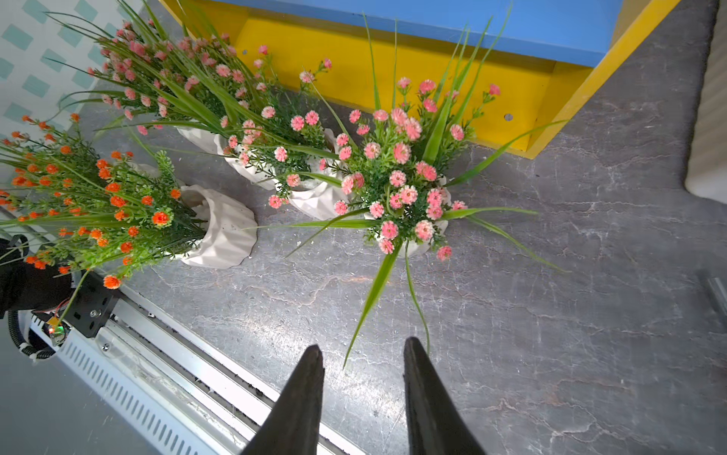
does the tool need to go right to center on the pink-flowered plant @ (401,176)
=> Yes
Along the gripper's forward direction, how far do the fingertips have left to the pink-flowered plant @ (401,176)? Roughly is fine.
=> 4 inches
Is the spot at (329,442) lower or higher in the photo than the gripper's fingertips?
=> Lower
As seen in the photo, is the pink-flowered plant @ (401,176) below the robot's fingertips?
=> No
